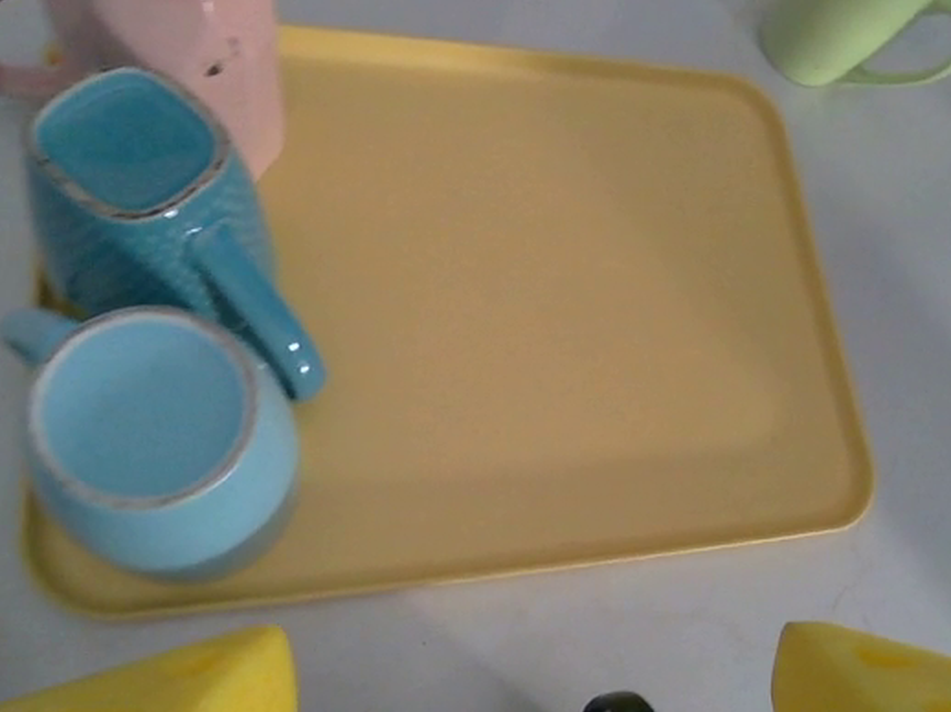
- Cropping in from just one edge, from which edge, bottom or top, would the pink mug seen at (180, 15) survive longer than the teal mug seen at (160, 430)?
= bottom
- Relative to the pink mug seen at (180, 15), is steering to the right a move toward or away from it?
= away from
